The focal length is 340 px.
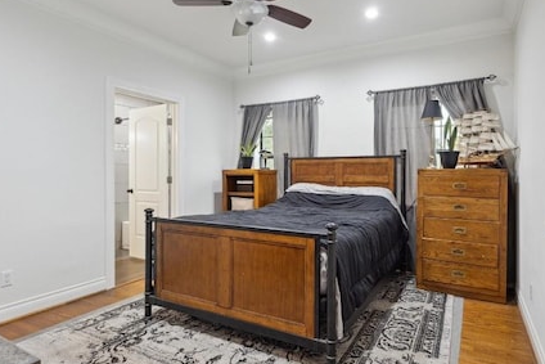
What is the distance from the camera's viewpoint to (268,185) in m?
4.71

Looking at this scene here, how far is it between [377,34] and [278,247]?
9.41 ft

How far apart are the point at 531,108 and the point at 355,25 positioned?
6.42 feet

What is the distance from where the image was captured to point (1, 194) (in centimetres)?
289

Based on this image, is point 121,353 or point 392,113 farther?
point 392,113

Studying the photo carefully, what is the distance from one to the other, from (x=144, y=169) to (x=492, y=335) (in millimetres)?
4252

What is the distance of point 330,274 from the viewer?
196 cm

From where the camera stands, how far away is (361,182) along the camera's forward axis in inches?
163

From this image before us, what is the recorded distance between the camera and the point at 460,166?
3.36 meters

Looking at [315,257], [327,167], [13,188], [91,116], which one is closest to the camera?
[315,257]

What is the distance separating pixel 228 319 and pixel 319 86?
3248 mm

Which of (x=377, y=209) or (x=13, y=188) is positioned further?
(x=377, y=209)

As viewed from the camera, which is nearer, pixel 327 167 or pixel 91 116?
pixel 91 116

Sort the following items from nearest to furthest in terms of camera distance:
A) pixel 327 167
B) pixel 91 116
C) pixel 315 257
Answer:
1. pixel 315 257
2. pixel 91 116
3. pixel 327 167

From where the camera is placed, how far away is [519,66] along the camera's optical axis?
2853mm

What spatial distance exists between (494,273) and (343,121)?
2.39m

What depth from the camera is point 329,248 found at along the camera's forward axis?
6.44ft

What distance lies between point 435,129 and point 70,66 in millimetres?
3772

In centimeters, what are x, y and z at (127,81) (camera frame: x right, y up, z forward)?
(-153, 108, 378)

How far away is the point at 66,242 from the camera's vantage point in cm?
328

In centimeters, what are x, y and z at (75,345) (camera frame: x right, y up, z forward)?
(-129, -108, 239)

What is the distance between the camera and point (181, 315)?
9.20 feet

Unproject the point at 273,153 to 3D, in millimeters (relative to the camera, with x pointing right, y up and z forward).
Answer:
(27, 413, 4972)
